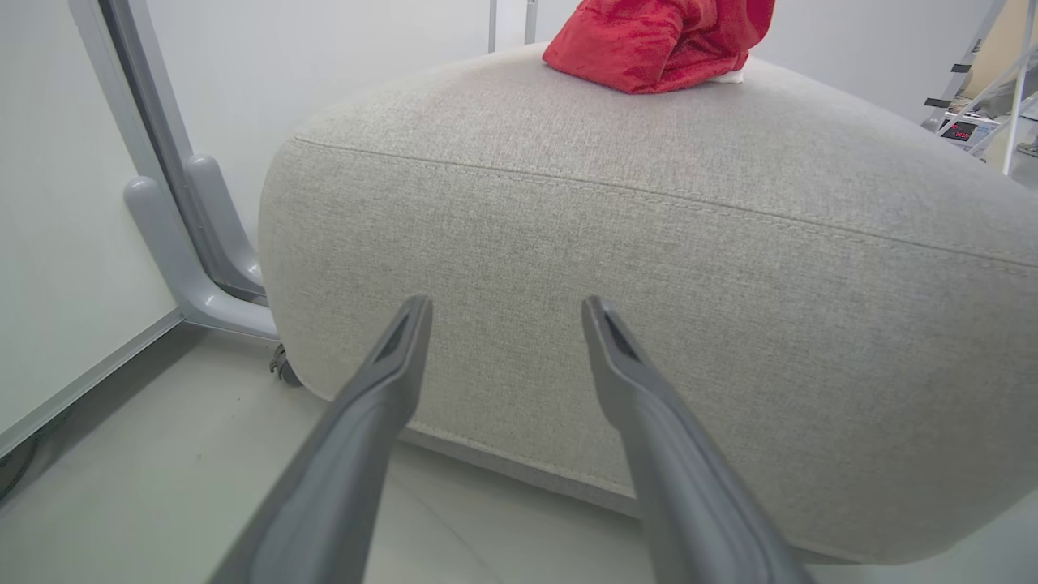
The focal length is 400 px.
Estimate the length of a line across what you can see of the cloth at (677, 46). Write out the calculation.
Real size ~ 15.2 cm
Edges: (548, 46), (752, 46)
Size in the image = 752 - 548 = 204 px
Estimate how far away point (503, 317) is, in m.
0.234
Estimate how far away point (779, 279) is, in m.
0.188
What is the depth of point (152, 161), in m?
0.419
